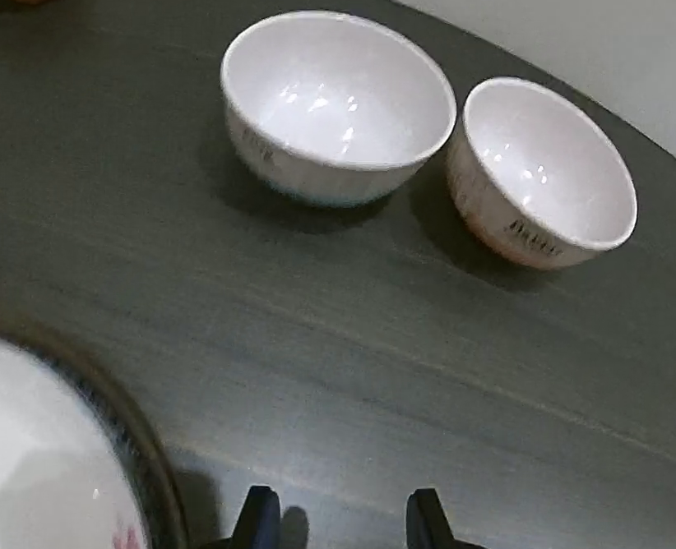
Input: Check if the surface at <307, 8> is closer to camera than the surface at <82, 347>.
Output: no
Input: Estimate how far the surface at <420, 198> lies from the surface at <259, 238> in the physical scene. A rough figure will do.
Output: Looks like 100 millimeters.
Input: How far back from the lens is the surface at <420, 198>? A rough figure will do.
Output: The camera is 295 millimeters from the surface at <420, 198>.
